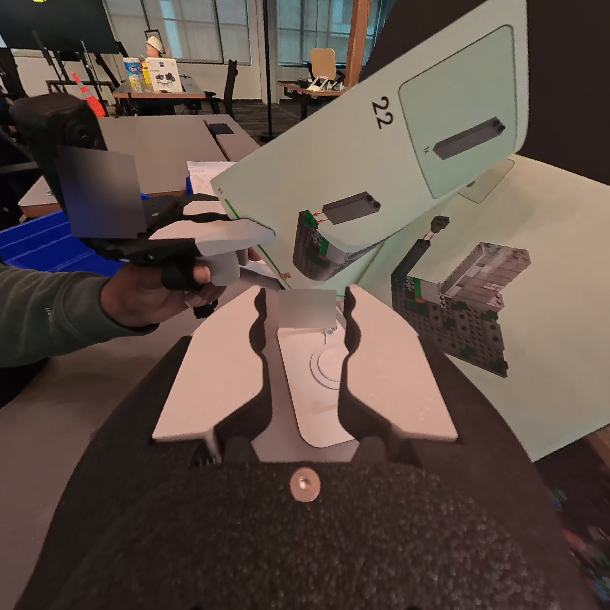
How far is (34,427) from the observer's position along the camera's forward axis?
346 millimetres

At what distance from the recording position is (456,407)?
0.223ft

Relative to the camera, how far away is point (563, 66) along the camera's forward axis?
0.158 m

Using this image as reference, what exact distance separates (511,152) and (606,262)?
8.1 cm

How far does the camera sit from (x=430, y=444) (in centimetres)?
6.0

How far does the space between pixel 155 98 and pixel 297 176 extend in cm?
308.3

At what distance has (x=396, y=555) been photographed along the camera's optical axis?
4.1cm

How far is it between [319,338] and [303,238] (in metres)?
0.303

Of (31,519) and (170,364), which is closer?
(170,364)

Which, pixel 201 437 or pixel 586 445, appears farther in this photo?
pixel 586 445

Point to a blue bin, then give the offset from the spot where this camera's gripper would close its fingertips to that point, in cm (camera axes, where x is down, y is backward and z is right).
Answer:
(43,240), offset (-13.0, -40.7, -56.5)

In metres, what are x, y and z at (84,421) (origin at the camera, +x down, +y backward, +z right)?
(0.161, -0.355, -0.307)

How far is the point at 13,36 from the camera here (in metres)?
4.166

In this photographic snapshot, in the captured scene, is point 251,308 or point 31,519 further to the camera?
point 31,519

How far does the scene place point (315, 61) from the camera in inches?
106.31

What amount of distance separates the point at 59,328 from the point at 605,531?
50.0 cm

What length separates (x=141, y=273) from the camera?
0.226 metres

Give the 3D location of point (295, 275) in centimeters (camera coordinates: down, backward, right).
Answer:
(-2.5, -22.3, -0.8)
